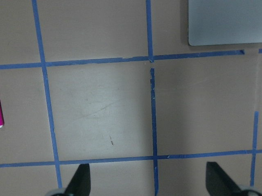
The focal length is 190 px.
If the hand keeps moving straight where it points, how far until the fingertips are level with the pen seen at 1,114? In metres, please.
0.278 m.
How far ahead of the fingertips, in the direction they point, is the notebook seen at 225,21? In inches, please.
10.4 in.
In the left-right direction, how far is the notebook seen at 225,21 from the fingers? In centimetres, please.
18.2 cm to the right.
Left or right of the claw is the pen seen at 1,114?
Left.
